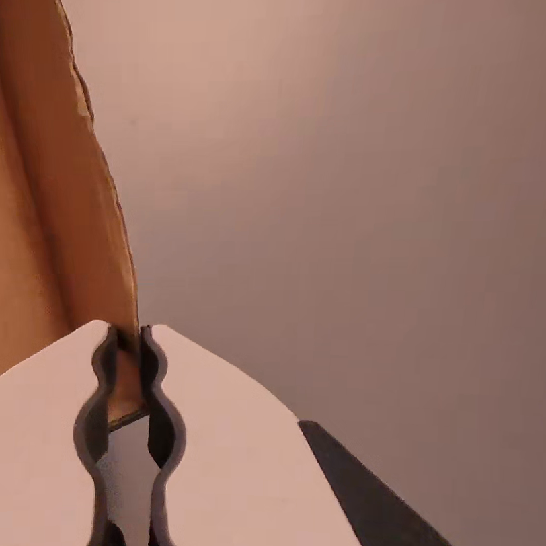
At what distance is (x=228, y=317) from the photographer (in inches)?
7.43

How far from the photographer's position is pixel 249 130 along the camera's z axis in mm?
199

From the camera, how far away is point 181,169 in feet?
0.61

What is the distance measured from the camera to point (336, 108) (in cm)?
21.3

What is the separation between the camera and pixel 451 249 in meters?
0.23

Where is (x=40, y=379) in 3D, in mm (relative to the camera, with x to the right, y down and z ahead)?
(-45, 20, 95)

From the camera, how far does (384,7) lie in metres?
0.23

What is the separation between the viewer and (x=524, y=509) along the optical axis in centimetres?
22.9

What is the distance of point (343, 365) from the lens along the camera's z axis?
0.670 ft

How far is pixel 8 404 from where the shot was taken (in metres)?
0.09
